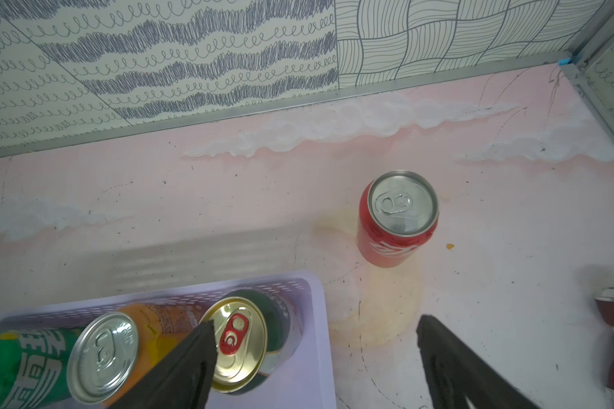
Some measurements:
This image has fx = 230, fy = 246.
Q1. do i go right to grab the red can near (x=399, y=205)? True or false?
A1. True.

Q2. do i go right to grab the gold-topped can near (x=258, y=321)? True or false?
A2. False.

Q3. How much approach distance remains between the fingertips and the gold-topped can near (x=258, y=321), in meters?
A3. Roughly 0.046 m.

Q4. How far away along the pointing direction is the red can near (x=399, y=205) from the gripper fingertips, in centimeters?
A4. It's 10.1 cm.

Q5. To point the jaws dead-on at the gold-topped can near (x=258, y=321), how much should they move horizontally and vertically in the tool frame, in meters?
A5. You'd move 0.041 m to the left and 0.056 m down.

